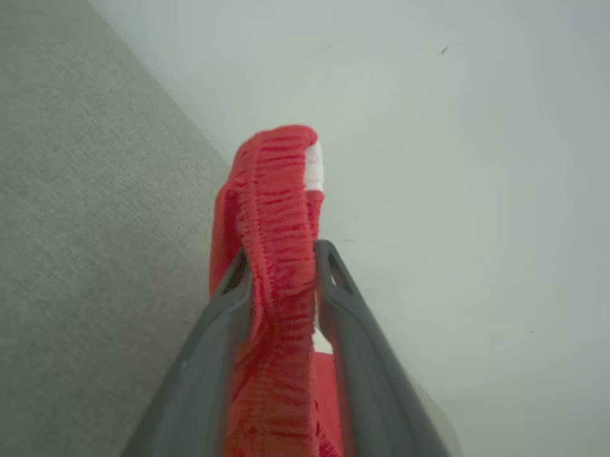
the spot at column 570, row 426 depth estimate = 75.7 centimeters
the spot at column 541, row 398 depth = 70.7 centimeters
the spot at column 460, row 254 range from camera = 53.2 centimeters
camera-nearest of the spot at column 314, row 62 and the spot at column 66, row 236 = The spot at column 66, row 236
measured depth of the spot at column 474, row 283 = 55.9 centimeters
